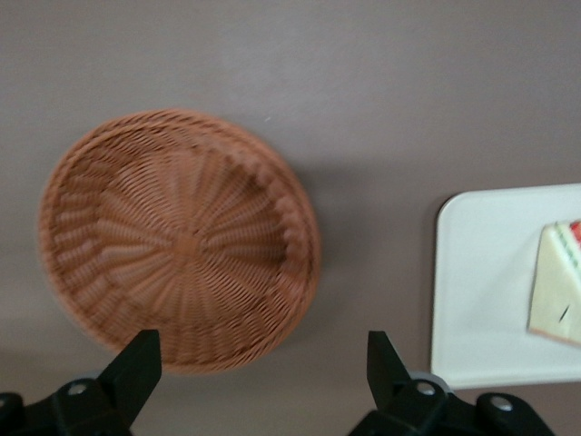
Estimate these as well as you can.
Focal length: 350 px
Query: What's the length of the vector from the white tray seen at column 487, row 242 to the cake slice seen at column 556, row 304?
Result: Roughly 117mm.
